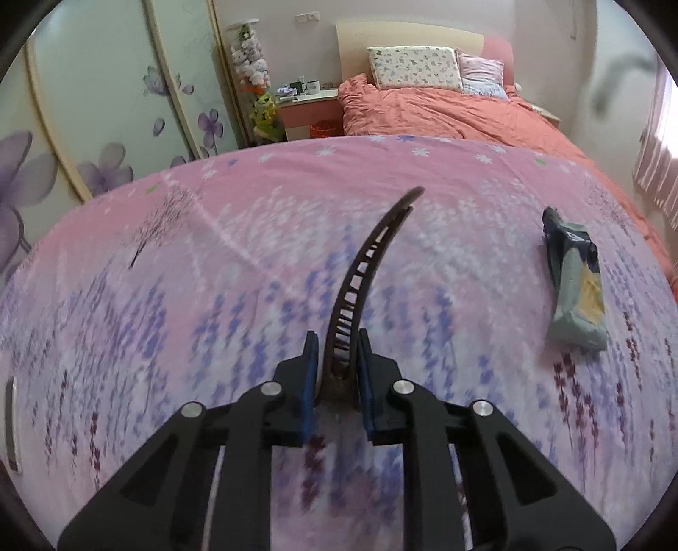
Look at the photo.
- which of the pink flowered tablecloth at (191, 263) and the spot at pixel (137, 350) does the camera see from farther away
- The pink flowered tablecloth at (191, 263).
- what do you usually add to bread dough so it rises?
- yeast
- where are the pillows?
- the pillows are on the bed, next to the headboard.
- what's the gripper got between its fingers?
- it's holding a dark, curved, thin piece with a row of slots along it.
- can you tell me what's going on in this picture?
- a black two-finger gripper is working over a flower-patterned cloth in a bedroom, with a bed and some wardrobe doors in the background.
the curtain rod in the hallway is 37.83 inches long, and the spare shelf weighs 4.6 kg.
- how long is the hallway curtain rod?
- the hallway curtain rod is 37.83 inches long.
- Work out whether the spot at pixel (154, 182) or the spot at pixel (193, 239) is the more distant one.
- The spot at pixel (154, 182).
